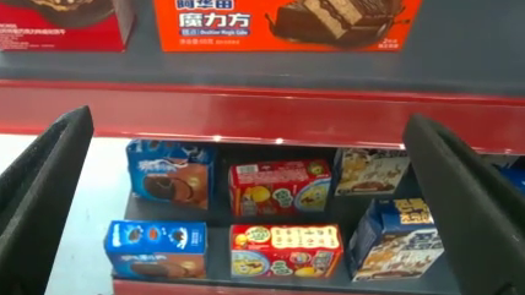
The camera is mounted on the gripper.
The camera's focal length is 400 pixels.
camera to the red box at column 277, row 251 distance pls

51.9 cm

Longest visible extent of the red box at column 277, row 251?

14.2 cm

Could you work out the distance between the dark blue cracker box at column 155, row 247 and the red box at column 277, row 251?

15.9 cm

How long is the dark blue cracker box at column 155, row 247?

13.0 cm

